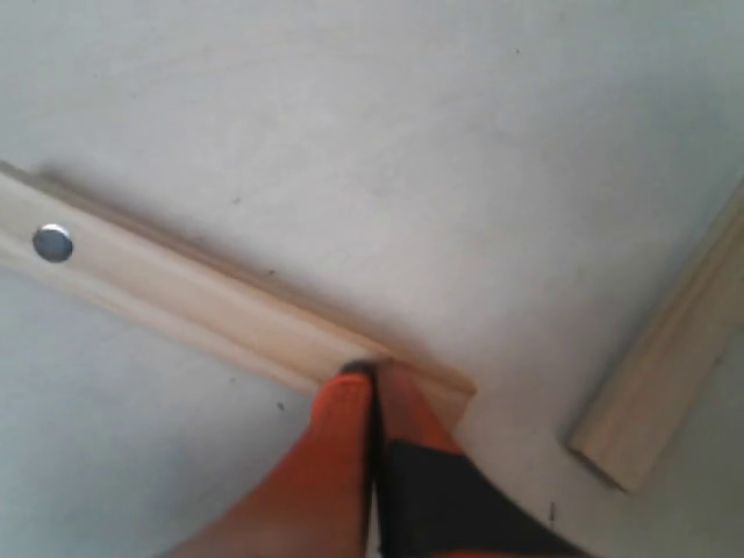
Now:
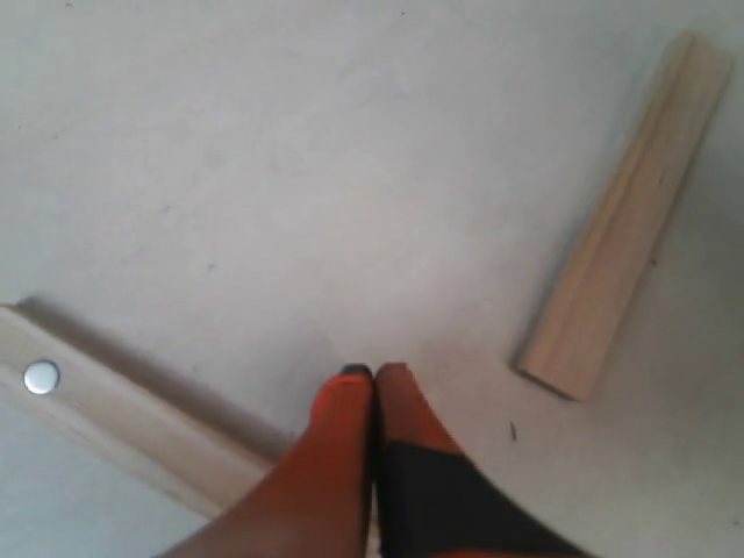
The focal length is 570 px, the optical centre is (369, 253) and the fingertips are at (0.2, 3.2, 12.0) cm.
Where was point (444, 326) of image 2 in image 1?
[499, 383]
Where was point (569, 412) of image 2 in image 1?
[613, 501]
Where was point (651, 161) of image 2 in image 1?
[736, 258]
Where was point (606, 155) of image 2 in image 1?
[691, 240]
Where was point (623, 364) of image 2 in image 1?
[675, 461]
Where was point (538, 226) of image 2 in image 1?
[612, 295]
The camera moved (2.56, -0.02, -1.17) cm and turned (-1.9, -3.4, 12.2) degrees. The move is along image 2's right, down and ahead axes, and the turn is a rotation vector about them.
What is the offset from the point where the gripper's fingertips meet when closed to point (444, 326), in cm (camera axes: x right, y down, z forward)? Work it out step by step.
Match in image 1: (499, 383)
Lens distortion: small
With the camera's turn undone = (499, 383) rotated by (1.9, 3.4, -12.2) degrees = (557, 331)
Shift in x = 557 - 444 = 113 px
Pixels from centre = 557 - 369 = 188 px
Depth = (focal length * move right - pixels from centre * move ahead) / shift = (570 * 2.56 - 188 * (-1.17)) / 113 = (1459.2 - (-219.96)) / 113 = 1679.16 / 113 = 14.9 cm
Right of the camera = (x - centre x) * depth / focal length = (444 - 369) * 14.9 / 570 = 2.0 cm
Down from the camera = (y - centre y) * depth / focal length = (326 - 253) * 14.9 / 570 = 1.9 cm
Offset = (right, down, depth) - fingertips = (2.0, 1.9, 14.9) - (0.2, 3.2, 12.0) = (1.8, -1.3, 2.9) cm
Between the fingers? no
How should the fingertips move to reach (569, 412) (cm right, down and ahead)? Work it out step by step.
Match in image 1: (613, 501)
Lens distortion: small
With the camera's turn undone = (613, 501) rotated by (1.9, 3.4, -12.2) degrees = (697, 425)
Shift in x = 697 - 569 = 128 px
Pixels from centre = 697 - 369 = 328 px
Depth = (focal length * move right - pixels from centre * move ahead) / shift = (570 * 2.56 - 328 * (-1.17)) / 128 = (1459.2 - (-383.76)) / 128 = 1842.96 / 128 = 14.4 cm
Right of the camera = (x - centre x) * depth / focal length = (569 - 369) * 14.4 / 570 = 5.1 cm
Down from the camera = (y - centre y) * depth / focal length = (412 - 253) * 14.4 / 570 = 4.0 cm
Offset = (right, down, depth) - fingertips = (5.1, 4.0, 14.4) - (0.2, 3.2, 12.0) = (4.9, 0.8, 2.4) cm
Between the fingers? no
